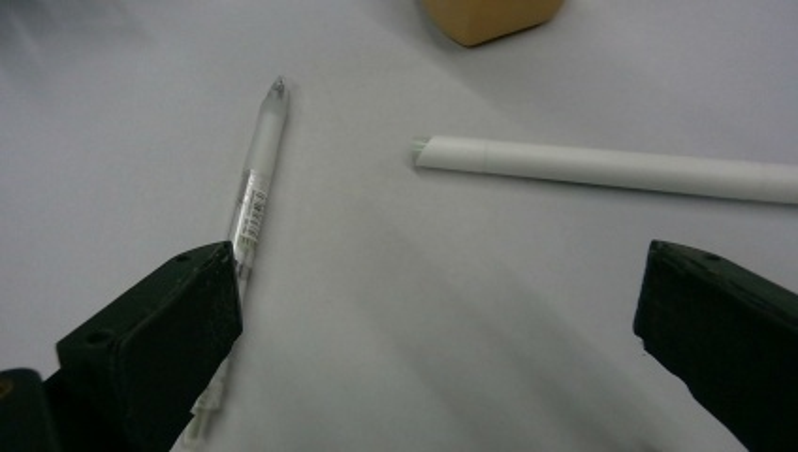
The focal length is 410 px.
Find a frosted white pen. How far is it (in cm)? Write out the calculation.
Location: (734, 179)
Endpoints: (604, 185), (607, 151)
Apparent size = sqrt((607 - 604)^2 + (185 - 151)^2) = 34 px
Real size: about 1.2 cm
Distance from the camera = focal length * real size / apparent size = 410 * 1.2 / 34 = 14.5 cm
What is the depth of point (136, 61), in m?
0.212
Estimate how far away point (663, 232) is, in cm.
13.9
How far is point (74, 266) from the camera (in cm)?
16.1
